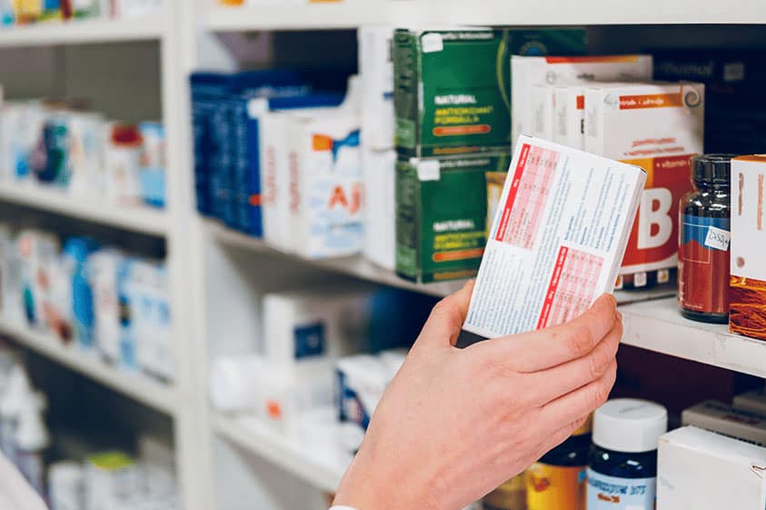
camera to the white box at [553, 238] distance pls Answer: 102.6 centimeters
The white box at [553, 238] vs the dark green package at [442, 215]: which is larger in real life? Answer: the white box
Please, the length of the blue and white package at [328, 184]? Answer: 11.3 centimeters
